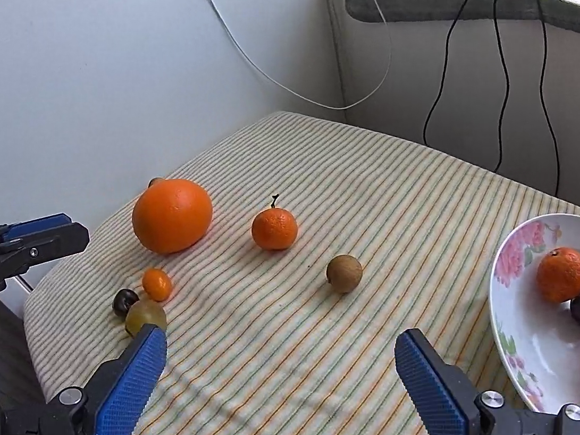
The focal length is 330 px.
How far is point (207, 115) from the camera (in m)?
0.42
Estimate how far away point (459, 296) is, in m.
0.20
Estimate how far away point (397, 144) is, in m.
0.34
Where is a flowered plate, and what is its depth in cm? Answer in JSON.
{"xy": [548, 356], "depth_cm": 14.3}
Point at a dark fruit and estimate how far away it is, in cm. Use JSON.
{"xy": [126, 296], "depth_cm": 24.2}
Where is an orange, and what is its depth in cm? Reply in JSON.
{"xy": [170, 217], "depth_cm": 26.1}
